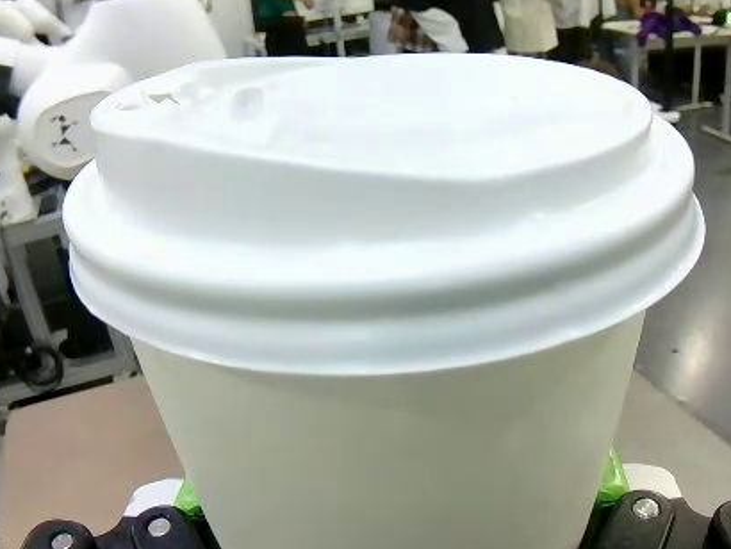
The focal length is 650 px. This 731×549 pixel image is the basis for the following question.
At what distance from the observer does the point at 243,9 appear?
580.5cm

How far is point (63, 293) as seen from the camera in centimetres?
229.6

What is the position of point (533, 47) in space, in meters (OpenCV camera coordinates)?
(0.884, -1.185, 3.182)

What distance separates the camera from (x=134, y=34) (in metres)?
0.43

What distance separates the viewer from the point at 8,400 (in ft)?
7.27

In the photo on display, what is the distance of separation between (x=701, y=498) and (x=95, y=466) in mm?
1627

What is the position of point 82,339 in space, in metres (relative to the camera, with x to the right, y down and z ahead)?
(-1.114, 0.263, 2.395)

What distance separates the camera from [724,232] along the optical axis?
2.99 metres

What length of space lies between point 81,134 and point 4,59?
0.14 m

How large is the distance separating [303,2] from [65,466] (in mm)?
3712

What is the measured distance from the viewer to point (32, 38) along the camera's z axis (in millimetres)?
1969

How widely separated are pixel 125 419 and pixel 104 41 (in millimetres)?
574

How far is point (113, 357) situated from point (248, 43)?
377.0 cm

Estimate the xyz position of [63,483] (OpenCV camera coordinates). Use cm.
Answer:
(-38.4, 26.9, 73.8)

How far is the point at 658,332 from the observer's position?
7.740ft

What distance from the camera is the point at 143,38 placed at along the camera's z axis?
17.24 inches

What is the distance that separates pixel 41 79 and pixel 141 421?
53.3cm

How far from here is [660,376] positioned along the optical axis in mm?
2143
